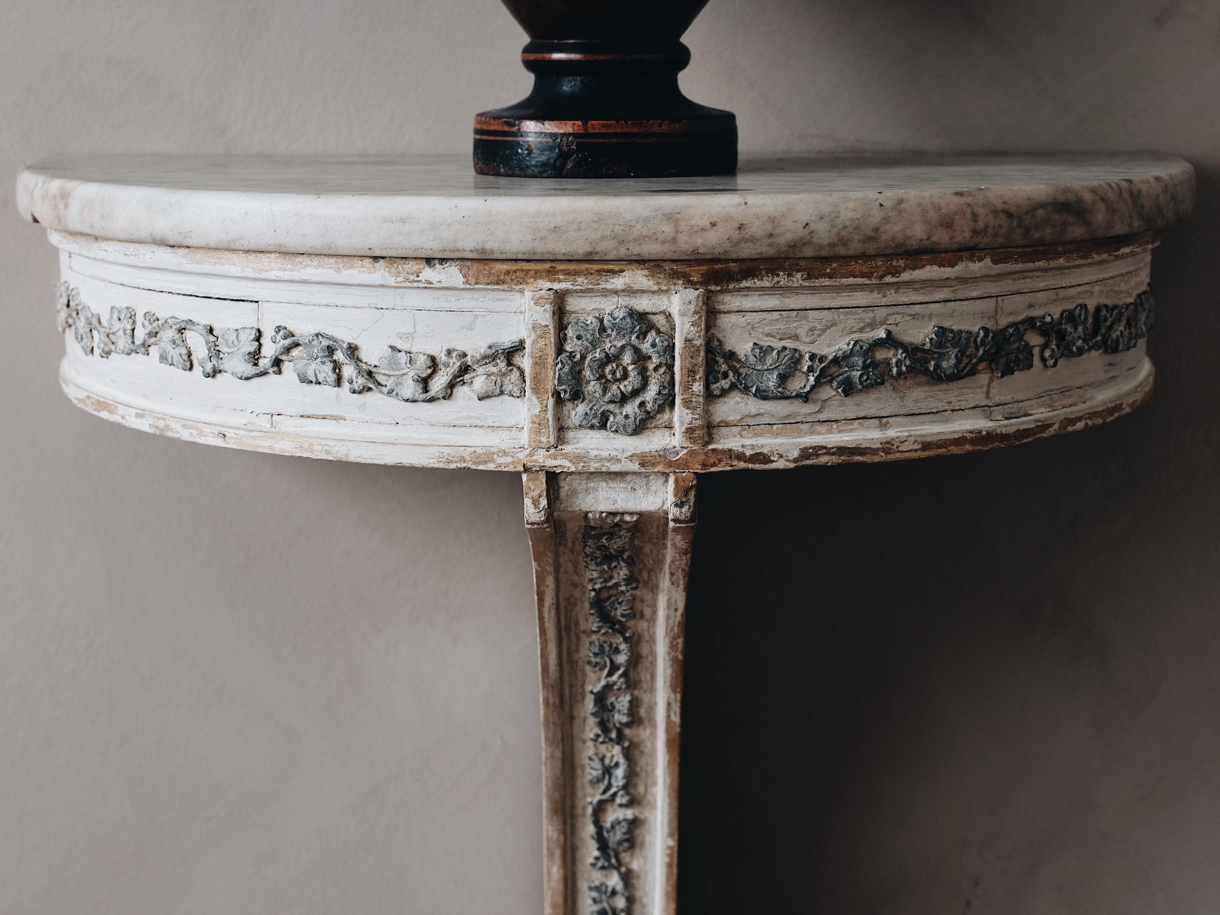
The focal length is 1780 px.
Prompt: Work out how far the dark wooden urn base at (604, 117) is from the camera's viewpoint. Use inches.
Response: 40.6 inches

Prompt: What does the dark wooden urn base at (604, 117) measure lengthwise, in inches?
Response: 6.0 inches

